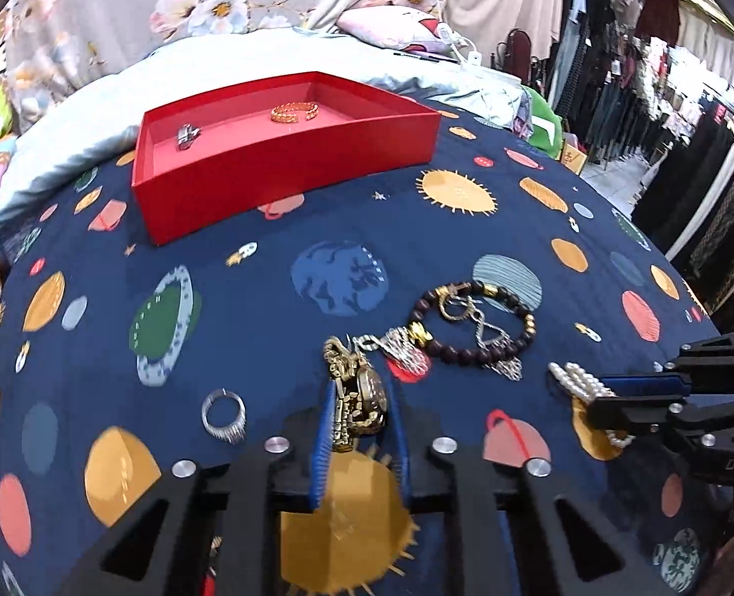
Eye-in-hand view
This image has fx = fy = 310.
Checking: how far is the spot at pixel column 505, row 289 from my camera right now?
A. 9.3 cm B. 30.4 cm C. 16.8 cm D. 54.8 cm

C

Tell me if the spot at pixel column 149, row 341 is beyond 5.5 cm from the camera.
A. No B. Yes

B

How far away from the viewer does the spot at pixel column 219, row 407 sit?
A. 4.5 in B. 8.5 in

A

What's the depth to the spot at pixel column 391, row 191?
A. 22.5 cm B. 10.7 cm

A

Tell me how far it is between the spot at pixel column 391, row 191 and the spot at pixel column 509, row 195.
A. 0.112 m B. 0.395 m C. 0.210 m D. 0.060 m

A

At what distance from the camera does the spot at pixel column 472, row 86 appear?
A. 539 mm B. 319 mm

A

